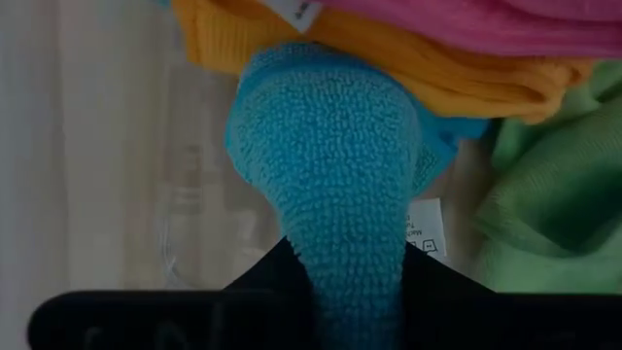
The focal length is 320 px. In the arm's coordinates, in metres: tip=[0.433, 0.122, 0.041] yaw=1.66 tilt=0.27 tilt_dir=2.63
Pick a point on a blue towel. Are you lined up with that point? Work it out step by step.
Blue towel: at (326, 146)
Going straight down, the gripper lands at: (321, 206)
Error right in the picture ~ -0.012 m
Error up in the picture ~ 0.030 m
Picture right, in the arm's axes = (cos(yaw), sin(yaw)) = (cos(1.66), sin(1.66)) = (-0.089, 0.996)
Picture up, in the arm's axes = (-sin(yaw), cos(yaw)) = (-0.996, -0.089)
Move = error right * picture right + error up * picture up = -0.012 * (-0.089, 0.996) + 0.030 * (-0.996, -0.089) = (-0.029, -0.015) m
Target = tip + move = (0.433, 0.122) + (-0.029, -0.015) = (0.404, 0.107) m
Length of the move = sqrt((-0.029)**2 + (-0.015)**2) = 0.033 m
Lined up (within 0.02 m)? 0.033 >= 0.02, so no
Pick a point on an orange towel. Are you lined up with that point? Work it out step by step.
Orange towel: at (457, 83)
Going straight down, the gripper lands at: (321, 206)
Error right in the picture ~ 0.033 m
Error up in the picture ~ 0.049 m
Picture right, in the arm's axes = (cos(yaw), sin(yaw)) = (cos(1.66), sin(1.66)) = (-0.089, 0.996)
Picture up, in the arm's axes = (-sin(yaw), cos(yaw)) = (-0.996, -0.089)
Move = error right * picture right + error up * picture up = 0.033 * (-0.089, 0.996) + 0.049 * (-0.996, -0.089) = (-0.052, 0.029) m
Target = tip + move = (0.433, 0.122) + (-0.052, 0.029) = (0.381, 0.151) m
Length of the move = sqrt((-0.052)**2 + 0.029**2) = 0.060 m
Lined up (within 0.02 m)? 0.060 >= 0.02, so no
